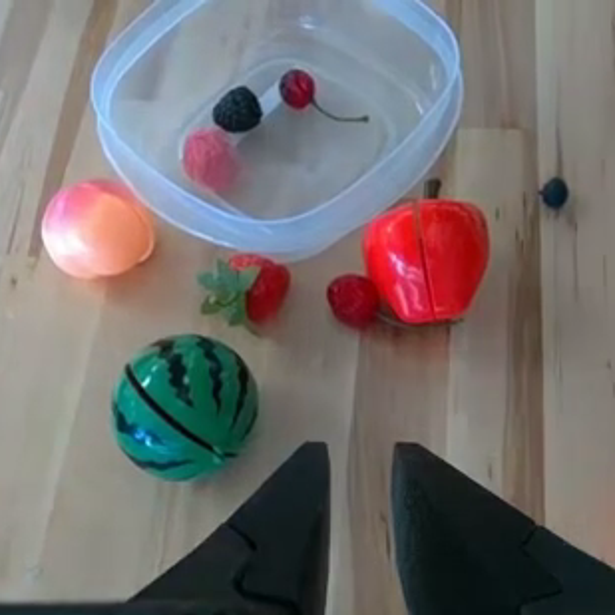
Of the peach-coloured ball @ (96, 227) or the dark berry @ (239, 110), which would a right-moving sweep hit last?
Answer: the dark berry
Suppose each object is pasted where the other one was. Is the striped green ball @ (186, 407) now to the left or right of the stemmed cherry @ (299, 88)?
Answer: right
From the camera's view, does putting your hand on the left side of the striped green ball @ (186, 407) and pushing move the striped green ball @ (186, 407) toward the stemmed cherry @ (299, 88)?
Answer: yes
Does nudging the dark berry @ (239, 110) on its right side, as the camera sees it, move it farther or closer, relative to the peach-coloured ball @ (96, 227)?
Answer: closer
